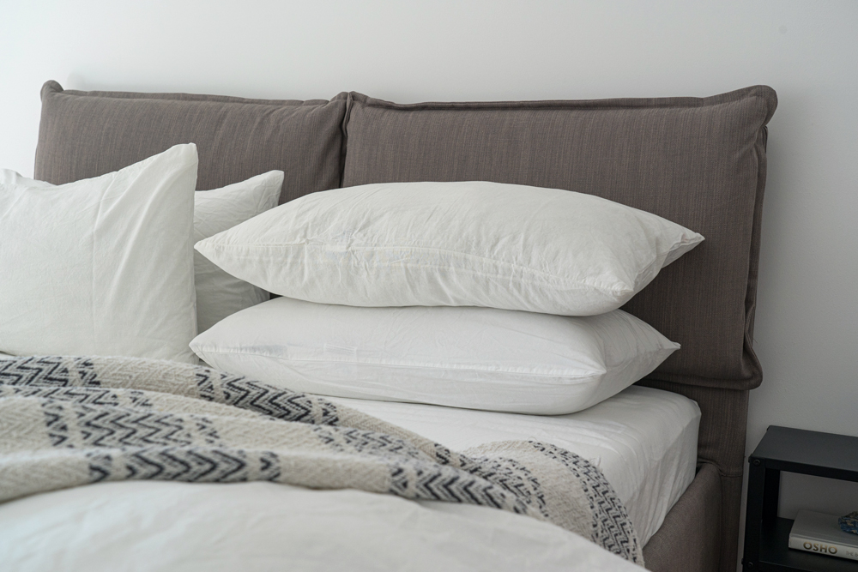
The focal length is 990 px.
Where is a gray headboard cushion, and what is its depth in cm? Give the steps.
Pixel: (617, 168)
Endpoints: (353, 93), (758, 254)
Apparent span = sqrt((758 - 353)**2 + (254 - 93)**2) = 436 px
Physical span ~ 70.6 cm
Depth = focal length * physical span / apparent span = 990 * 70.6 / 436 = 160.3 cm
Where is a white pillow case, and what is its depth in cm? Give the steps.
Pixel: (454, 247)
Endpoints: (196, 247), (701, 240)
Apparent span = sqrt((701 - 196)**2 + (247 - 240)**2) = 505 px
Physical span ~ 71.0 cm
Depth = focal length * physical span / apparent span = 990 * 71.0 / 505 = 139.2 cm
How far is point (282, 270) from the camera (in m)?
1.479
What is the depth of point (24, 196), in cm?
167.7
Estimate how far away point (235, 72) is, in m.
2.138
